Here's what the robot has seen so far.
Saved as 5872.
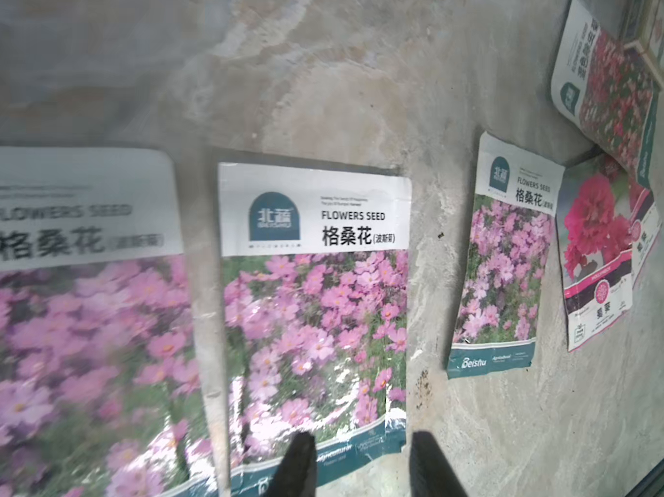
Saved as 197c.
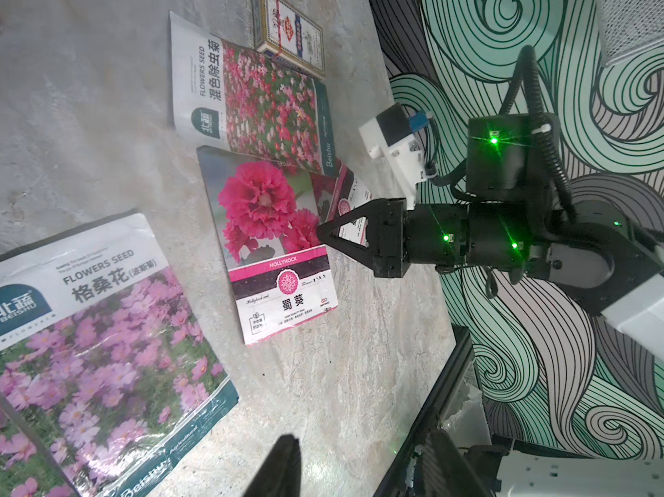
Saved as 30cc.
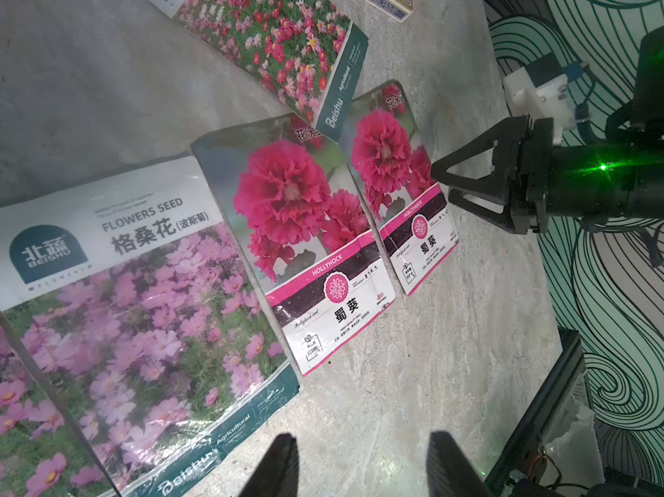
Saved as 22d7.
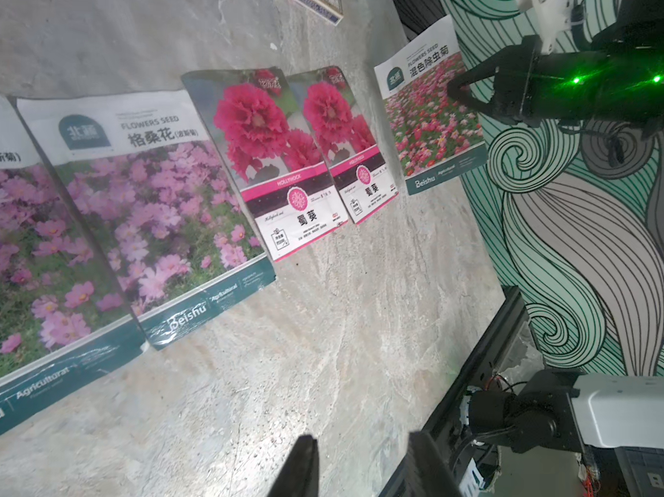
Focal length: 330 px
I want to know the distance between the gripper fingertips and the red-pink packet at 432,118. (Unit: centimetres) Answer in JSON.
{"value_cm": 41.3}

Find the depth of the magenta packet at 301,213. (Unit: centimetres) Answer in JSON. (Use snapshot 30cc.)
{"value_cm": 25.6}

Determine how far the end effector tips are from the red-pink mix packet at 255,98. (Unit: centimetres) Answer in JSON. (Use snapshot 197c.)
{"value_cm": 33.1}

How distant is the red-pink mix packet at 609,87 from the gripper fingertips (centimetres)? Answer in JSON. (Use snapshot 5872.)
{"value_cm": 38.0}

